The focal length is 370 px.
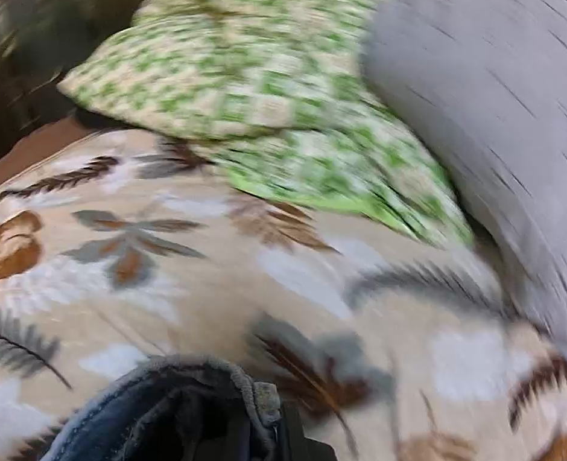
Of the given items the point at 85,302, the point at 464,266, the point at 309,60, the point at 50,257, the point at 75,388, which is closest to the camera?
the point at 75,388

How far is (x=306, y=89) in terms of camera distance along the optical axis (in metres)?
0.448

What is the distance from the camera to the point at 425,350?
0.337 m

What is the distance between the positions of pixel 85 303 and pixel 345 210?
1.053ft

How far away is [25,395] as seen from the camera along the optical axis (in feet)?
0.861

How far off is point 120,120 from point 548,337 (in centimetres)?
68.1

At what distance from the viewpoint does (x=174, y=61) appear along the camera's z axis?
1.675ft

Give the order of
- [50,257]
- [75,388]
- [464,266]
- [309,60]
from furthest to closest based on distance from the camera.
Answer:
[309,60] > [464,266] > [50,257] > [75,388]

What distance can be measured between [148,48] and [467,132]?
469mm

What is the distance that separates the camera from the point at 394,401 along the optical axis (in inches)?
11.79

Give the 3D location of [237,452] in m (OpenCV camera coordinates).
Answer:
(-0.011, 0.056, 0.082)

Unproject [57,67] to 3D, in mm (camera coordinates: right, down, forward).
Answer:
(-611, -502, 841)

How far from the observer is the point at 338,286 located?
38.4 cm

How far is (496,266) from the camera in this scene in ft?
1.382

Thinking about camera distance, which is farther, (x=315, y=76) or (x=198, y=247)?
(x=315, y=76)

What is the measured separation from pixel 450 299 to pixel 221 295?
0.823 ft

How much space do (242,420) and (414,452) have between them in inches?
9.91

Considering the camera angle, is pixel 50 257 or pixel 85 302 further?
pixel 50 257

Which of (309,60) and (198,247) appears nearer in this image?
(198,247)

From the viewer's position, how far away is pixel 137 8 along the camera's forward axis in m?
0.918

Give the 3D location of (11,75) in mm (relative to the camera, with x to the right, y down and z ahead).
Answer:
(-701, -471, 741)

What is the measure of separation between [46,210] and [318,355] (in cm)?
39.3

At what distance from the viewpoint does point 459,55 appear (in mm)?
394
